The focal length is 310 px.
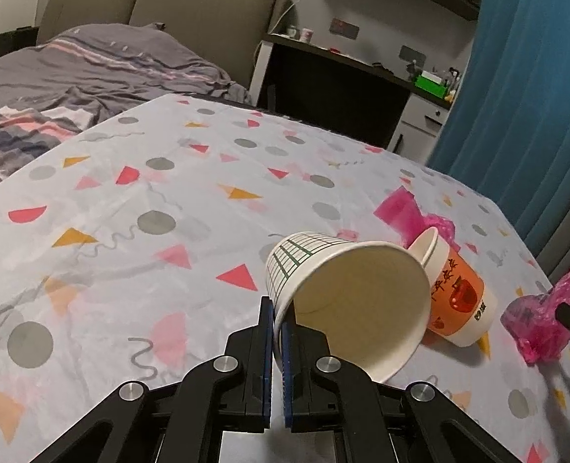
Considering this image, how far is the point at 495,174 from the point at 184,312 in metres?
1.015

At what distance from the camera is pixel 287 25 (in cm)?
149.8

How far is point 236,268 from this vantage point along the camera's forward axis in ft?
0.707

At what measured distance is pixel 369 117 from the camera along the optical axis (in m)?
1.393

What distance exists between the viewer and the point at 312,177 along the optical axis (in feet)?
1.248

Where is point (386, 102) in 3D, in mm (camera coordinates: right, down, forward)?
(492, -622, 1307)

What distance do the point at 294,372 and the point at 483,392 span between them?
20.4 centimetres

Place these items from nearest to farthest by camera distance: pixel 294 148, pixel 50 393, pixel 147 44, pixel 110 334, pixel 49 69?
pixel 50 393, pixel 110 334, pixel 294 148, pixel 49 69, pixel 147 44

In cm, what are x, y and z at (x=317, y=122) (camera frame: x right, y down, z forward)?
(17.8, -58.8, 155.6)

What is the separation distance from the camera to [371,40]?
1532mm

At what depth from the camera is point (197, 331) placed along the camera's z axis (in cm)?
16.5

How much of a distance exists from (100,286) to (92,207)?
3.47 inches

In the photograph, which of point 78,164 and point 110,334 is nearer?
point 110,334

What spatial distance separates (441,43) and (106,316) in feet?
6.925

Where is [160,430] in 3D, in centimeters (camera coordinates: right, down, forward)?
(-3.3, 5.3, 6.2)

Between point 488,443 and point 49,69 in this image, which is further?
point 49,69

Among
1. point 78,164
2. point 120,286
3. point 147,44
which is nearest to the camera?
point 120,286

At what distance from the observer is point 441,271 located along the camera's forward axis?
186mm

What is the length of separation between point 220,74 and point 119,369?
1.476 meters

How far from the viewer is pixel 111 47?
1125mm

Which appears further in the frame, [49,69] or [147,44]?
[147,44]

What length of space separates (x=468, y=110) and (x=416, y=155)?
14.69 inches

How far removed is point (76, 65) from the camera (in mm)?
1033
